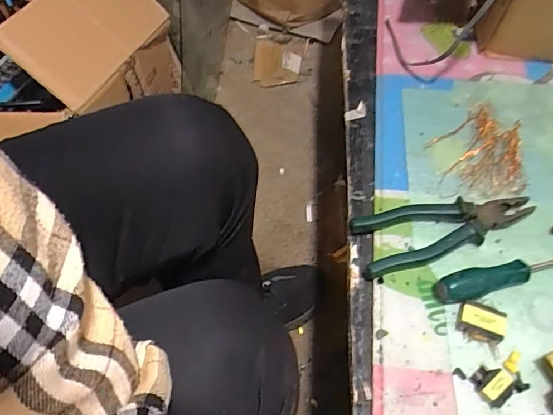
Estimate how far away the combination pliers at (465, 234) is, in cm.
48.1
